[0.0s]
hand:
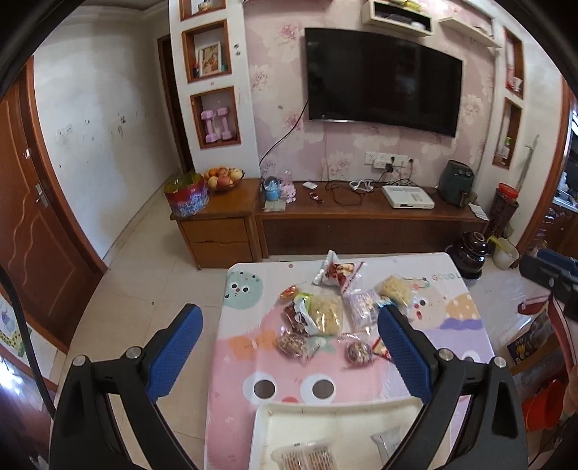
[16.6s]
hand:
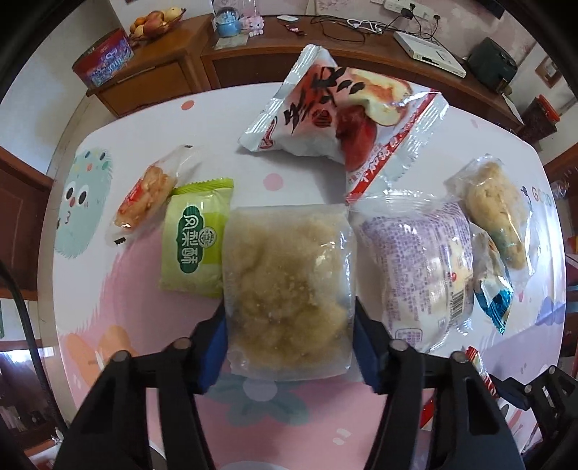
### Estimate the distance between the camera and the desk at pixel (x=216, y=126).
approximately 14.5 centimetres

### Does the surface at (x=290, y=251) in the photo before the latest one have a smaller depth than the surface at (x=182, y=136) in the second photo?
no

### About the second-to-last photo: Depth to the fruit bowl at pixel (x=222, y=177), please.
approximately 120.9 centimetres

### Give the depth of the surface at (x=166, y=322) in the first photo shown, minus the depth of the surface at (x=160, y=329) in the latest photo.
105.0 centimetres

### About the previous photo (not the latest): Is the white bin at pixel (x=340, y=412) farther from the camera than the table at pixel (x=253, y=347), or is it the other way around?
the table

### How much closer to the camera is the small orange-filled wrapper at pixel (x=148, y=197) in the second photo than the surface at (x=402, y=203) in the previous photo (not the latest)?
112.6 centimetres

